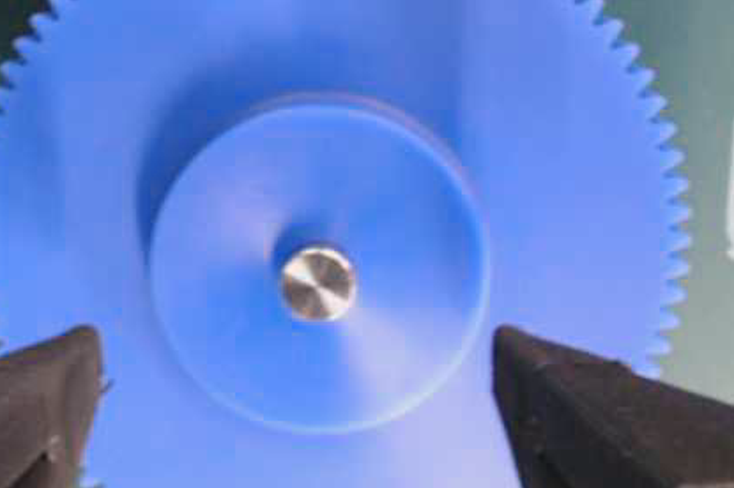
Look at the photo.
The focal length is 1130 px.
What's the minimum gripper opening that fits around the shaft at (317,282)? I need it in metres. Around 0.012 metres.
